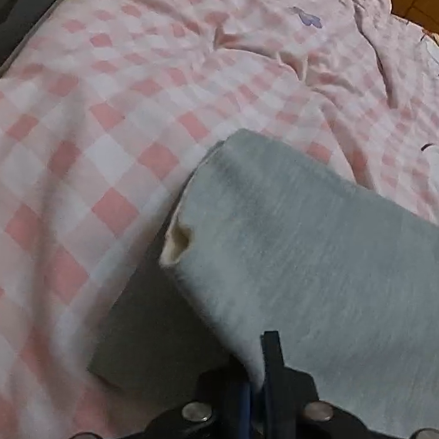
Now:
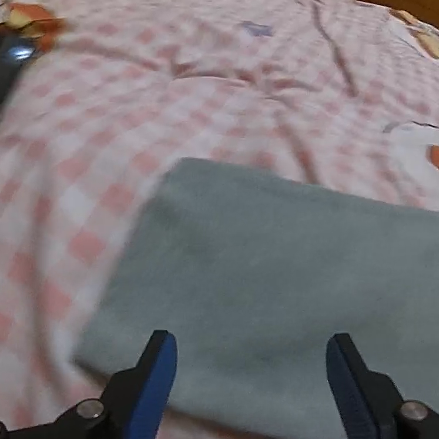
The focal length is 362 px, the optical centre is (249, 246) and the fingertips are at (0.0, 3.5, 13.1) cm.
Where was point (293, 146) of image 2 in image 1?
[343, 144]
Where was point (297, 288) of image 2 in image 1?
[356, 298]
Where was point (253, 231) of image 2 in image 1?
[313, 229]
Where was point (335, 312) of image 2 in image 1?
[388, 332]
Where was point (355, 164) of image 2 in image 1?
[398, 177]
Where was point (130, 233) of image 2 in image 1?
[170, 202]
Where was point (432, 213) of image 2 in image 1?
out of view
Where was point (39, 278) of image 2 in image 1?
[47, 241]
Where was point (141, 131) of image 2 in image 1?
[186, 92]
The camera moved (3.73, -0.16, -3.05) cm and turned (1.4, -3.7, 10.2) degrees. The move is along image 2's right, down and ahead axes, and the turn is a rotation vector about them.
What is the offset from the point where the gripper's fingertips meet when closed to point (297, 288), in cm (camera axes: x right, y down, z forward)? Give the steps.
Same point in image 1: (356, 298)
Lens distortion: small
With the camera's turn undone = (356, 298) rotated by (-1.4, 3.7, -10.2) degrees = (391, 286)
Shift in x = 391 − 297 = 94 px
Pixels from centre = 391 − 249 = 142 px
Depth = (focal length × move right − pixels from centre × move ahead) / shift = (362 × 3.73 − 142 × (-3.05)) / 94 = (1350.26 − (-433.1)) / 94 = 1783.36 / 94 = 19.0 cm
Right of the camera = (x − centre x) × depth / focal length = (297 − 249) × 19.0 / 362 = 2.5 cm
Down from the camera = (y − centre y) × depth / focal length = (288 − 246) × 19.0 / 362 = 2.2 cm
Offset = (right, down, depth) − fingertips = (2.5, 2.2, 19.0) − (0.0, 3.5, 13.1) = (2.5, -1.3, 5.9) cm
If I closed now, would that point be between the fingertips? no
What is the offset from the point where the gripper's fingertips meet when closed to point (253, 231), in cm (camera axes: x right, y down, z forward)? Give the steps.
Same point in image 1: (313, 229)
Lens distortion: small
With the camera's turn undone = (313, 229) rotated by (-1.4, 3.7, -10.2) degrees = (334, 224)
Shift in x = 334 − 253 = 81 px
Pixels from centre = 334 − 249 = 85 px
Depth = (focal length × move right − pixels from centre × move ahead) / shift = (362 × 3.73 − 85 × (-3.05)) / 81 = (1350.26 − (-259.25)) / 81 = 1609.51 / 81 = 19.9 cm
Right of the camera = (x − centre x) × depth / focal length = (253 − 249) × 19.9 / 362 = 0.2 cm
Down from the camera = (y − centre y) × depth / focal length = (231 − 246) × 19.9 / 362 = -0.8 cm
Offset = (right, down, depth) − fingertips = (0.2, -0.8, 19.9) − (0.0, 3.5, 13.1) = (0.2, -4.3, 6.8) cm
If I closed now, would that point be between the fingertips? no
